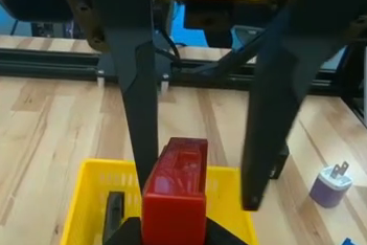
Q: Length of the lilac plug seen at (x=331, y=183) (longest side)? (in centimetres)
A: I'd guess 5.4 cm.
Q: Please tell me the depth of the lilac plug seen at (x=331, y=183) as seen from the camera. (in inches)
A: Around 14.3 in.
